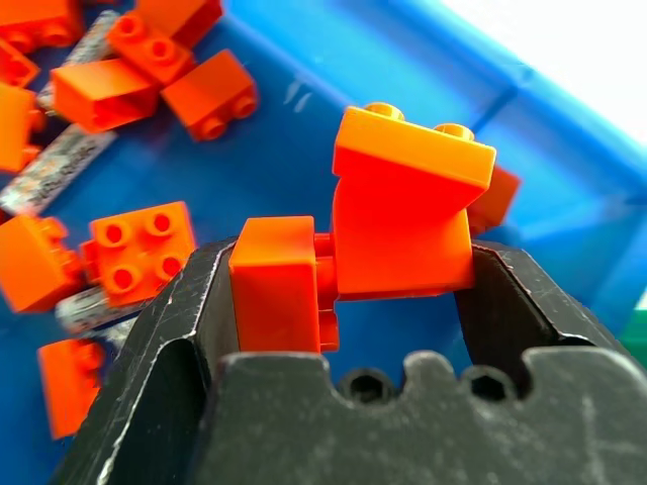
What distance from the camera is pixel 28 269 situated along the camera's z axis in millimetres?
139

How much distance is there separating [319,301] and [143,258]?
7.4 centimetres

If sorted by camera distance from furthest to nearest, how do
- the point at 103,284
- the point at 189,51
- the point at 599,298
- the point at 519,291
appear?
1. the point at 189,51
2. the point at 103,284
3. the point at 599,298
4. the point at 519,291

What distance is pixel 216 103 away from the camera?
0.153 meters

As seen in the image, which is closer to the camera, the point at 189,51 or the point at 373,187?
the point at 373,187

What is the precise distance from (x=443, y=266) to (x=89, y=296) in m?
0.120

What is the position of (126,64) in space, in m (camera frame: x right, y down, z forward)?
(-0.076, -0.070, 0.155)

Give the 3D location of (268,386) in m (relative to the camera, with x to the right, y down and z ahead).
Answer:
(-0.007, 0.019, 0.052)

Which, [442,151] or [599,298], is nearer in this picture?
[442,151]

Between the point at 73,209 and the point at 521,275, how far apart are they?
0.160 meters

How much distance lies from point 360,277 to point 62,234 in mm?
126

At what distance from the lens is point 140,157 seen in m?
0.163

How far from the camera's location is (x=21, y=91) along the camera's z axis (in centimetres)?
14.9

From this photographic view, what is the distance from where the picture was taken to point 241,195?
16.2 cm

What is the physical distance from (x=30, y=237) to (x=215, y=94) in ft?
0.280

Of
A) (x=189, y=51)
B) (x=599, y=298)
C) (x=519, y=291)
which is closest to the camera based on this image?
(x=519, y=291)

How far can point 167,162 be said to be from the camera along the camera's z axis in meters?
0.163

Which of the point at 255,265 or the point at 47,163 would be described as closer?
the point at 255,265

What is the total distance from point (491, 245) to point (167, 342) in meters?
0.069

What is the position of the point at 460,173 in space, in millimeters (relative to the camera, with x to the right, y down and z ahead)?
(28, -14, 78)

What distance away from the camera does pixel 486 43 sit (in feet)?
0.442

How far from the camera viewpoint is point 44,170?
0.489 ft

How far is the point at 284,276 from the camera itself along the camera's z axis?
0.085 meters
